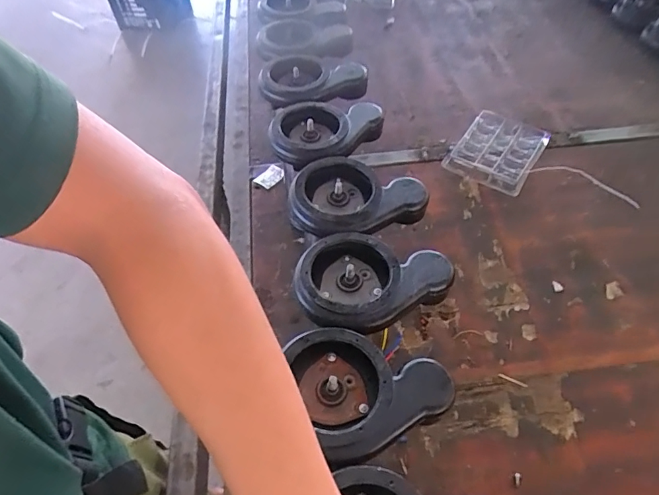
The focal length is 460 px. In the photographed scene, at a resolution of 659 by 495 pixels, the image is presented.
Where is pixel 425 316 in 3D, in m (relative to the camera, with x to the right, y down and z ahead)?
(0.141, 0.102, 0.673)

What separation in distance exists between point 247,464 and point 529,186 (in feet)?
2.494

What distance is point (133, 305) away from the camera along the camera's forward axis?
0.241m

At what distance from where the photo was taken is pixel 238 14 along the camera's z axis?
132.7 centimetres

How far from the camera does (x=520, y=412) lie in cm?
58.6

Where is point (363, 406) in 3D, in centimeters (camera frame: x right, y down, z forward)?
(3.2, 14.7, 42.3)

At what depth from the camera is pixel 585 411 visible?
0.591m

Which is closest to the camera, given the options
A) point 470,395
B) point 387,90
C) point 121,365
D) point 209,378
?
point 209,378

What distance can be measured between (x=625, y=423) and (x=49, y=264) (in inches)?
60.02

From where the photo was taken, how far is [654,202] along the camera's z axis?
792 millimetres

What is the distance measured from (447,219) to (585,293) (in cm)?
23.9

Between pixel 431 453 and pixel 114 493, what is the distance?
1.153ft

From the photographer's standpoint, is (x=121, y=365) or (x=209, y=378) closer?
(x=209, y=378)

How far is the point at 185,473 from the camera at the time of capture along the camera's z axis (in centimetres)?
54.1

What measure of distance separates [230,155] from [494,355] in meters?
0.606

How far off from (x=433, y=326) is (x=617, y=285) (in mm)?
303

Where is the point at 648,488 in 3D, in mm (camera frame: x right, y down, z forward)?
(371, 279, 532)

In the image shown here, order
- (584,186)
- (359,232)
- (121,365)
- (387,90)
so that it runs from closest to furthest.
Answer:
(359,232) < (584,186) < (387,90) < (121,365)

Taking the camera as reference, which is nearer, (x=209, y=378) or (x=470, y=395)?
(x=209, y=378)

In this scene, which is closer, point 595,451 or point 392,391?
point 392,391

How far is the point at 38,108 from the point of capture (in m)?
0.209

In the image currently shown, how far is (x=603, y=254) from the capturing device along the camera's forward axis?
2.452 feet

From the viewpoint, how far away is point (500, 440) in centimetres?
56.5
